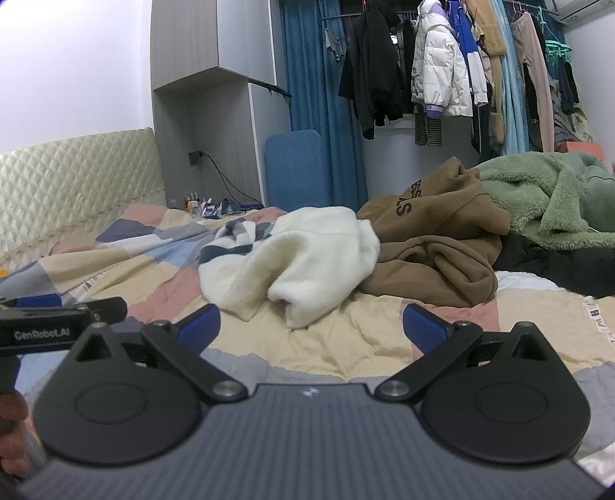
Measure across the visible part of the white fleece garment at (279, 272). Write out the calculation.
Real size ≈ 39.7 cm
Edge pixels: (201, 290), (379, 250)
Apparent size = √((379 − 201)² + (290 − 250)²) = 182 px
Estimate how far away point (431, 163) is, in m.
2.35
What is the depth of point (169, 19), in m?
1.18
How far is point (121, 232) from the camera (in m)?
0.90
